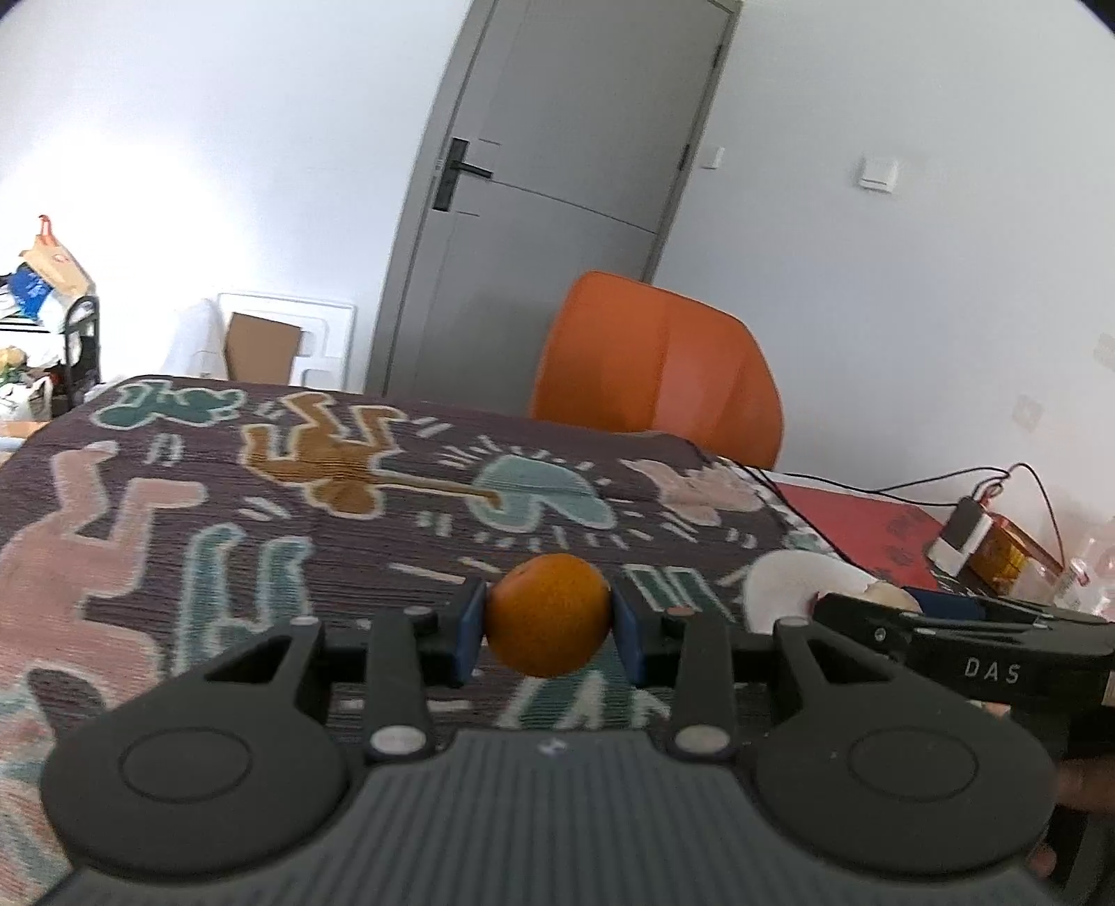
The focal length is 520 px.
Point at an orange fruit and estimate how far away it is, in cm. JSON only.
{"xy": [548, 615], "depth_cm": 12.2}
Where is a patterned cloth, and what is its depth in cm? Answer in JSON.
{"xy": [172, 517], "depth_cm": 23.7}
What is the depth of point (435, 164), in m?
1.33
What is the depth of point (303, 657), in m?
0.08
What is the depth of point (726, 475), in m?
0.53
